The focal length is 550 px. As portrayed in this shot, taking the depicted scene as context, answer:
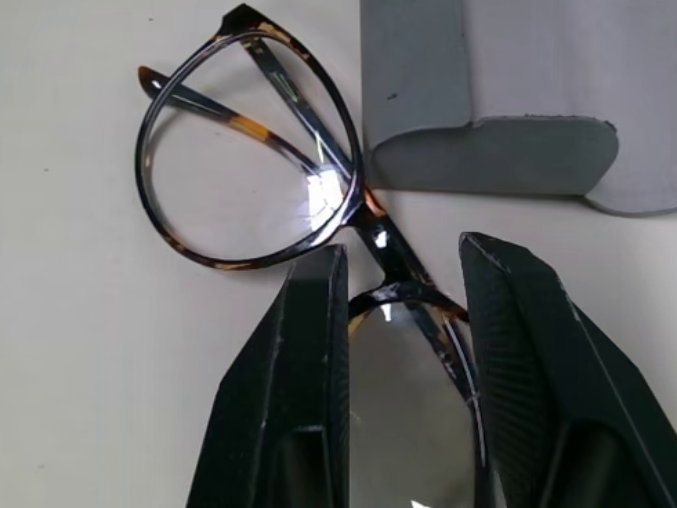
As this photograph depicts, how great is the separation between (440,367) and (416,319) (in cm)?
1.1

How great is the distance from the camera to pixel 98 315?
11.2cm

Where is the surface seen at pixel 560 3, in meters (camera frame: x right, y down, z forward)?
(0.065, -0.074, 0.155)

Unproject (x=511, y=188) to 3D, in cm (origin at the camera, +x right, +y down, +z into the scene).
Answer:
(4.4, -1.6, 13.6)

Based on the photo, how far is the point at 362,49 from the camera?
13.5cm

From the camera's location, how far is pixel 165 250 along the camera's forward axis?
11.9cm

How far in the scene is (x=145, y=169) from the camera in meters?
0.12

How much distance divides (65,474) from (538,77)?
4.88 inches

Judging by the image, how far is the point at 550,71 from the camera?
120 millimetres

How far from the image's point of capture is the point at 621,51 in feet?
0.52

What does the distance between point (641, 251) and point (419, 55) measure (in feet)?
0.26

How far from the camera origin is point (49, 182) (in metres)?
0.12

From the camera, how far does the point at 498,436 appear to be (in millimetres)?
79

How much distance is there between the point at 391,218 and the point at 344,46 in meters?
0.05

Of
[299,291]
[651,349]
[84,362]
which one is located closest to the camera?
[299,291]

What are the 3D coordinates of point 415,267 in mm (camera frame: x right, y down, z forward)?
(18, 3, 127)

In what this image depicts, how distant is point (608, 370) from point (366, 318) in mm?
59

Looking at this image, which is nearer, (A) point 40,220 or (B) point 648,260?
(A) point 40,220

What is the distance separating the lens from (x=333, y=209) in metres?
0.13

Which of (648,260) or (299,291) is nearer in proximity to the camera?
(299,291)

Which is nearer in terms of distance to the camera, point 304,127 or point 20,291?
point 20,291

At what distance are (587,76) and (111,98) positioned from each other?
127mm

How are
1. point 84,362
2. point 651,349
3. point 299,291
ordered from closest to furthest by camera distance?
1. point 299,291
2. point 84,362
3. point 651,349
